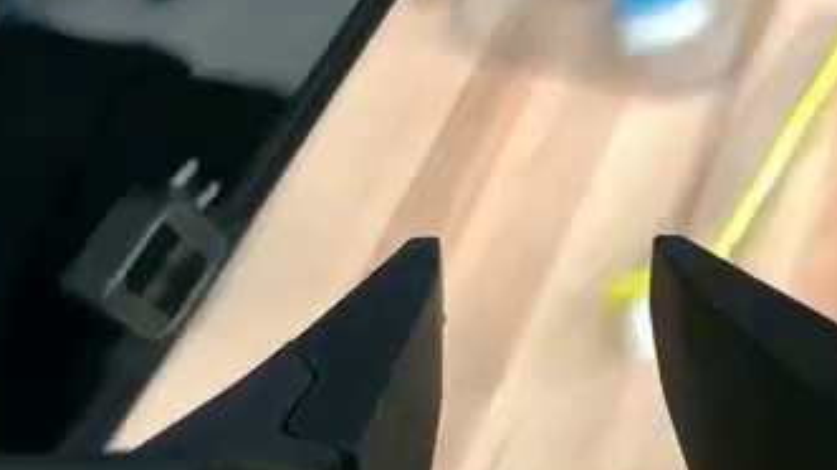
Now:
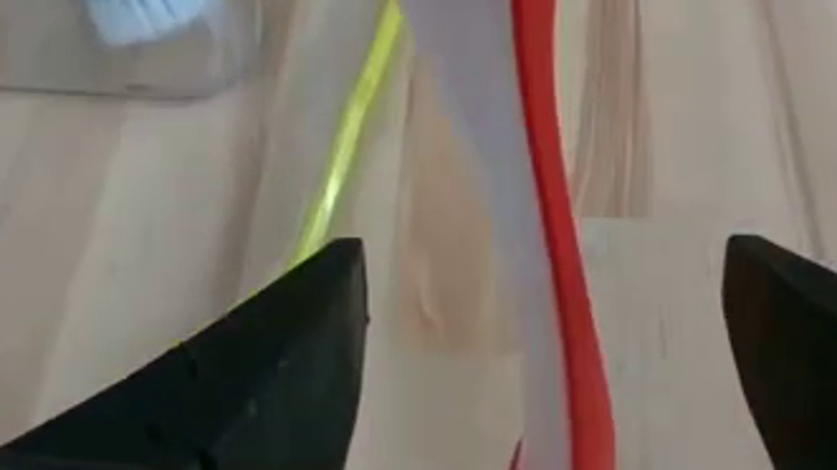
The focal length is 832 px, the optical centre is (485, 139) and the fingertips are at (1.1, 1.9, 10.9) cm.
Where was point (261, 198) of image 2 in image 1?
[712, 176]
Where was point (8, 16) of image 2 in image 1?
[568, 30]
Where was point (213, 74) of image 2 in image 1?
[694, 77]
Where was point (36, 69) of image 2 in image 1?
[576, 64]
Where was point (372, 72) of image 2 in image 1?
[809, 105]
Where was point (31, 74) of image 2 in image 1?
[572, 67]
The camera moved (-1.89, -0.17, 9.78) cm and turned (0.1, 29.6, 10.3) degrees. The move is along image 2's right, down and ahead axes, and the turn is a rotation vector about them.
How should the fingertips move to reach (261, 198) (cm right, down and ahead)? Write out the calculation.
Same point in image 1: (712, 176)
Lens distortion: small, but the parallax is too slight for a reliable depth
Estimated depth: about 25.9 cm
Right of the camera = (x - centre x) * depth / focal length = (261 - 485) * 25.9 / 832 = -7.0 cm
Down from the camera = (y - centre y) * depth / focal length = (198 - 139) * 25.9 / 832 = 1.8 cm
From the fingertips = (right, down, depth) - fingertips = (-7.0, 1.8, 25.9) - (1.1, 1.9, 10.9) = (-8.1, -0.1, 15.0) cm
Between the fingers? no
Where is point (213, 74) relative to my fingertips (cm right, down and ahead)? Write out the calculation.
Same point in image 1: (694, 77)
Lens distortion: small, but the parallax is too slight for a reliable depth
Estimated depth: about 27.5 cm
Right of the camera = (x - centre x) * depth / focal length = (213 - 485) * 27.5 / 832 = -9.0 cm
Down from the camera = (y - centre y) * depth / focal length = (74 - 139) * 27.5 / 832 = -2.1 cm
From the fingertips = (right, down, depth) - fingertips = (-9.0, -2.1, 27.5) - (1.1, 1.9, 10.9) = (-10.1, -4.0, 16.6) cm
Between the fingers? no
